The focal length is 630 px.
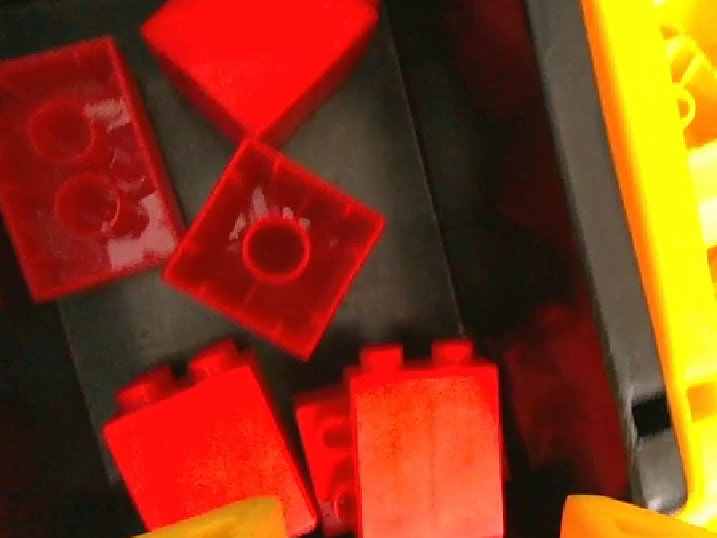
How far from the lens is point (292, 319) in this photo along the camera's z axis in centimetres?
12.5

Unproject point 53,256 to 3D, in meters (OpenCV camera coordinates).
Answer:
(-0.064, -0.002, 0.139)

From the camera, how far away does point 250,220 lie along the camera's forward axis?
128 millimetres

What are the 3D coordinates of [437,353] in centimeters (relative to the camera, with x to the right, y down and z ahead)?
(1.8, 1.9, 14.1)

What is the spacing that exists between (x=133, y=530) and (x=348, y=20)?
0.426 feet

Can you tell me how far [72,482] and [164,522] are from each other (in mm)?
24

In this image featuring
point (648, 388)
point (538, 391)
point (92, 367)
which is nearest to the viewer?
point (648, 388)

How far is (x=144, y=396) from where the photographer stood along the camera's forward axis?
5.26 inches

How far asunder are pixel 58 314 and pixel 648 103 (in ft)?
0.450

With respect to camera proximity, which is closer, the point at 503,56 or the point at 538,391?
the point at 503,56

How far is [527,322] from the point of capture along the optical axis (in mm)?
127

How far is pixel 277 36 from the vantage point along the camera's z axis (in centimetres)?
13.3

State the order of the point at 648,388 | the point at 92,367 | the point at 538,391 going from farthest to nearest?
the point at 92,367 → the point at 538,391 → the point at 648,388

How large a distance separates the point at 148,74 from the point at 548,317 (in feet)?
0.370

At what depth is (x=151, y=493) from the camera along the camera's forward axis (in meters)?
0.131

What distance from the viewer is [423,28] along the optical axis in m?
0.145

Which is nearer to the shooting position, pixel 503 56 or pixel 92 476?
pixel 503 56

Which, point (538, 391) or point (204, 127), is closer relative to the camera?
point (538, 391)

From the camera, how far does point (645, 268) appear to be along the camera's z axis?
0.318 feet

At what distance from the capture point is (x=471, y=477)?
5.19 inches

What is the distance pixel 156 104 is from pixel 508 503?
0.424 feet

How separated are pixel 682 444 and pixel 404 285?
0.085 metres

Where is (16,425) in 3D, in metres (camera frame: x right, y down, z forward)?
(-0.065, 0.030, 0.124)
